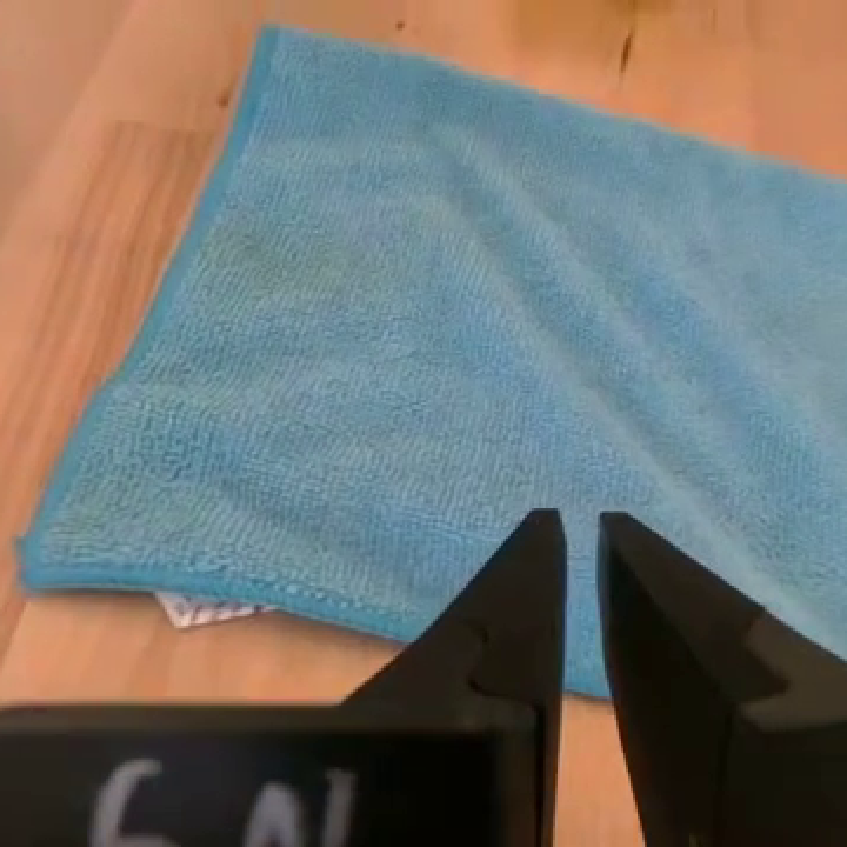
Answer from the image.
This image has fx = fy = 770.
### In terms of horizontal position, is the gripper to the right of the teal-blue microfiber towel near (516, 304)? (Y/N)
Y

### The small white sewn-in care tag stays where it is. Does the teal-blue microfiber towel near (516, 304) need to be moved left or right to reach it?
Left

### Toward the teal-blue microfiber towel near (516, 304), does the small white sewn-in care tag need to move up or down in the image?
Up

